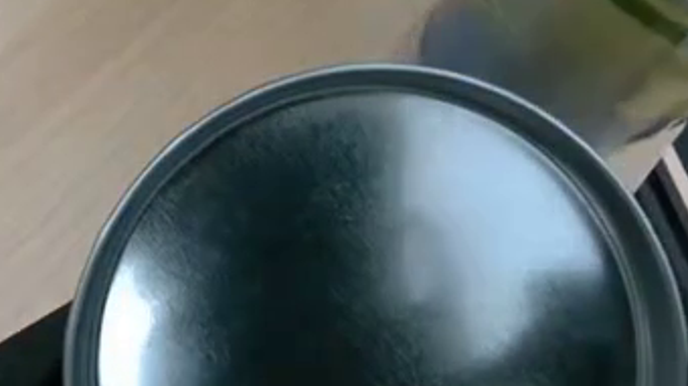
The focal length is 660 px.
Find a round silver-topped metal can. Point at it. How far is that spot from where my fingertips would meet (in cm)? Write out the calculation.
Where the fingertips would meet: at (353, 294), depth ≈ 10.9 cm
Round silver-topped metal can: at (379, 330), depth ≈ 7.3 cm
Ahead = object depth - fingertip depth = 7.3 - 10.9 = -3.6 cm
Right of the fingertips ≈ -0.1 cm
Down from the fingertips ≈ -0.2 cm
Total distance = √(ahead² + right² + down²) = √((-3.6)² + (-0.1)² + (-0.2)²) = 3.6 cm
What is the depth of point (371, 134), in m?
0.076
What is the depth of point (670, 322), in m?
0.072
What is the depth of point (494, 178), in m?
0.076
